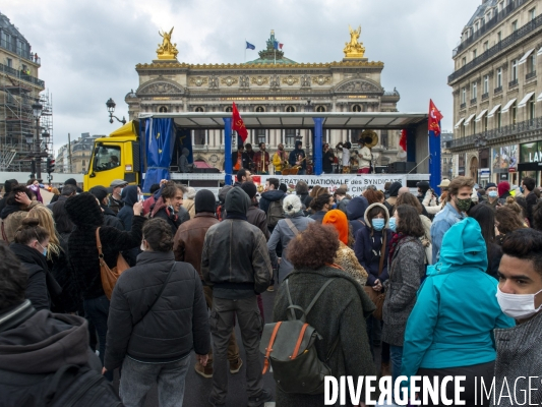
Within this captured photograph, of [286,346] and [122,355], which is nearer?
[286,346]

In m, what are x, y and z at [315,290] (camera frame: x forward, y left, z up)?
(2.87, -0.28, -0.55)

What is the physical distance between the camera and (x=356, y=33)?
5970 centimetres

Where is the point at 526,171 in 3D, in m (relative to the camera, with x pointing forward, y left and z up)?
(35.04, -20.03, 2.52)

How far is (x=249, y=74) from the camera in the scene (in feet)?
196

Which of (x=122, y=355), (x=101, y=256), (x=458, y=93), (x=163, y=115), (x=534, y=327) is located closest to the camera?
(x=534, y=327)

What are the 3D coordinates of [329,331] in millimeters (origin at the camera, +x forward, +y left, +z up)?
(2819, -368, -796)

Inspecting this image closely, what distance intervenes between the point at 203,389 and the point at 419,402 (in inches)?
95.9

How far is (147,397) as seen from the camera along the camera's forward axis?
447cm

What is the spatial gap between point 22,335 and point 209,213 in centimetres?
352

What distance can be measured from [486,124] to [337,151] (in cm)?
3253

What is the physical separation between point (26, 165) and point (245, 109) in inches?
1056

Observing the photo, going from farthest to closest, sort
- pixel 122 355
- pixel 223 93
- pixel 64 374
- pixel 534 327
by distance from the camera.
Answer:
pixel 223 93 > pixel 122 355 > pixel 534 327 > pixel 64 374

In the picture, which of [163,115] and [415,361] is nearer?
[415,361]

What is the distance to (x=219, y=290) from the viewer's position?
4.23m

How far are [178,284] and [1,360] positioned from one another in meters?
1.90

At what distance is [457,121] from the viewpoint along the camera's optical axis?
4969 centimetres

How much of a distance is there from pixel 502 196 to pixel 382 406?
7.67 meters

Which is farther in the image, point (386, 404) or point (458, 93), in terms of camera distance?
point (458, 93)

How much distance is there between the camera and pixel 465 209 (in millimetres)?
4749

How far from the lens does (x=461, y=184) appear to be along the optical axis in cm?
480

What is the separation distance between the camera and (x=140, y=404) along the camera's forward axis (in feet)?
11.1

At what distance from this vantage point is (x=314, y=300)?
2.83m
